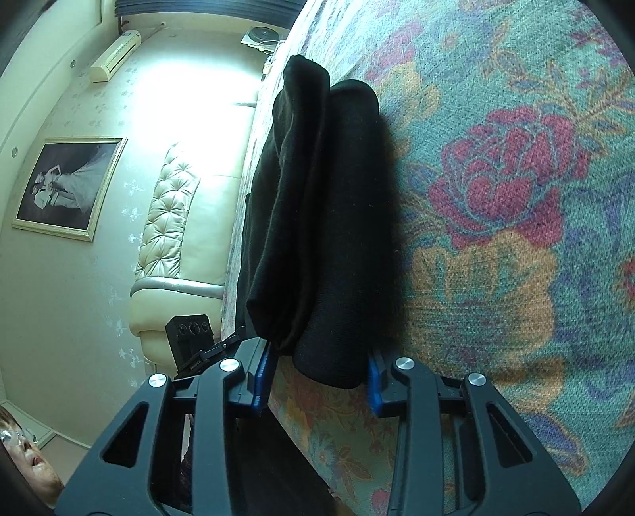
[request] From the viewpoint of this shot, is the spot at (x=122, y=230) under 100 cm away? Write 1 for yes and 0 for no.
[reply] 0
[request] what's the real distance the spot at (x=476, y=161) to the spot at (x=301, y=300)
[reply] About 9.2 cm.
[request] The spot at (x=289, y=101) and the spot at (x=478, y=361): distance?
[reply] They're about 14.3 cm apart.
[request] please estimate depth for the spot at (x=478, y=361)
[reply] 6.7 cm, roughly.
